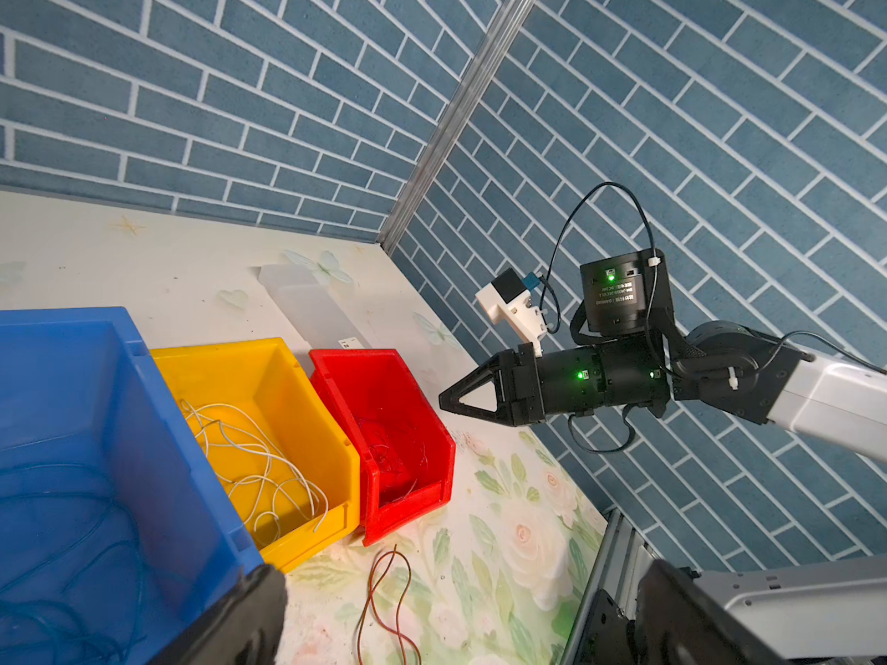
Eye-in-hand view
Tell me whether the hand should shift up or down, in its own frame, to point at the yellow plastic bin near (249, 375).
down
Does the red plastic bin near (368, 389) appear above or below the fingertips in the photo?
above
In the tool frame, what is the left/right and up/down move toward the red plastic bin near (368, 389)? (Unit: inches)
4.5 inches left / 6.1 inches down
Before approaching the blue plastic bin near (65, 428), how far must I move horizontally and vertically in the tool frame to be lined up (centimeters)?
28.0 centimeters left / 7.2 centimeters down
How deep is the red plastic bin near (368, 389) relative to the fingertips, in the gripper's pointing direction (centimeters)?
33.2 centimeters
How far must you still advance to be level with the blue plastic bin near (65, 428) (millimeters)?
152 millimeters
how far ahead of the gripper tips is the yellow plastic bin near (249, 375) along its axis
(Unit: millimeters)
245 millimeters
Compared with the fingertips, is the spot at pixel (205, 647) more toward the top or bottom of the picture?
bottom
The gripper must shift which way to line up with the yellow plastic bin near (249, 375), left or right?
left
